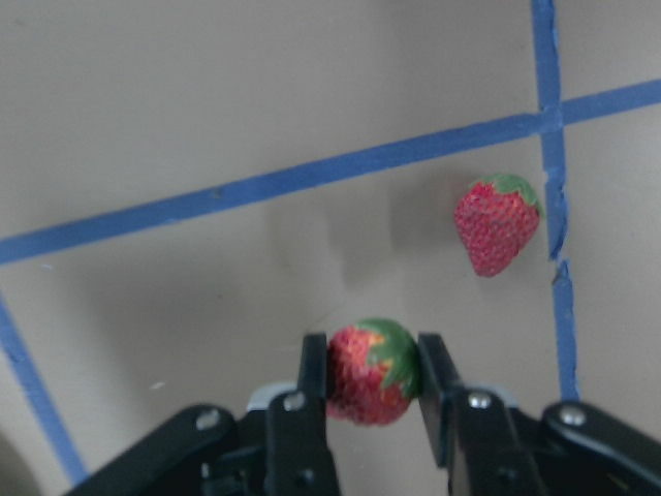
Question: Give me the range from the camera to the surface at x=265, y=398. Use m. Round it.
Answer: roughly 0.12 metres

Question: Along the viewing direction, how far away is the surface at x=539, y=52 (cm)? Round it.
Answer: roughly 19 centimetres

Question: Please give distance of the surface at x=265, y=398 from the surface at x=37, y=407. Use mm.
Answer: roughly 145 millimetres

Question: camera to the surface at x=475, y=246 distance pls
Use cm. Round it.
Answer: roughly 18 centimetres

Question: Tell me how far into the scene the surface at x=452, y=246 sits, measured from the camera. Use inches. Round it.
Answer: roughly 8 inches

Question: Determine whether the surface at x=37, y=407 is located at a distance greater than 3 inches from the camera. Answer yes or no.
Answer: yes

